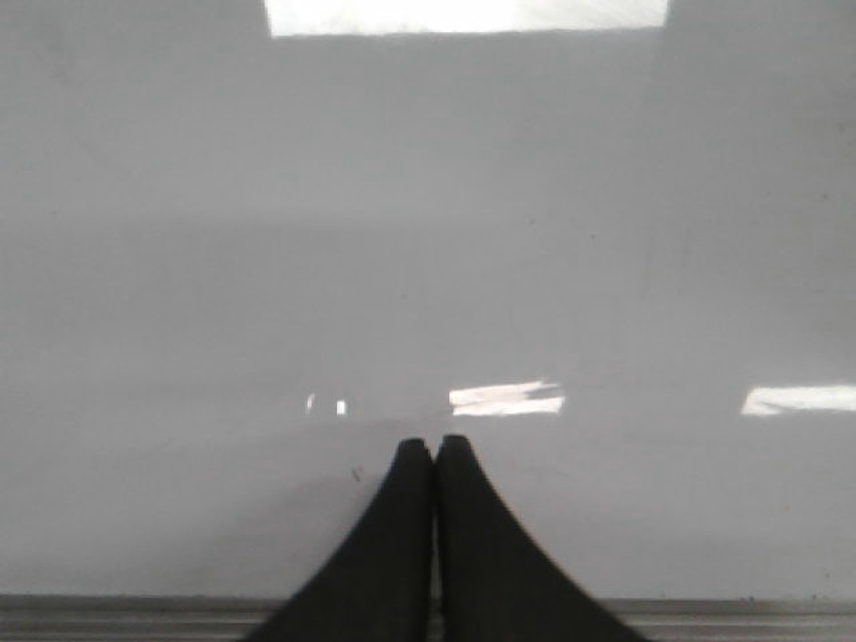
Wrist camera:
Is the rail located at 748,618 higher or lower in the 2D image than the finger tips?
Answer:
lower
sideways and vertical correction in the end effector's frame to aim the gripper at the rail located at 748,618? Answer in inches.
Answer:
right 2.8 in and down 1.8 in
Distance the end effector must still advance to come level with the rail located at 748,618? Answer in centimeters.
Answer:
approximately 1.5 cm
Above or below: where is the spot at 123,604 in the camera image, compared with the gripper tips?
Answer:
below
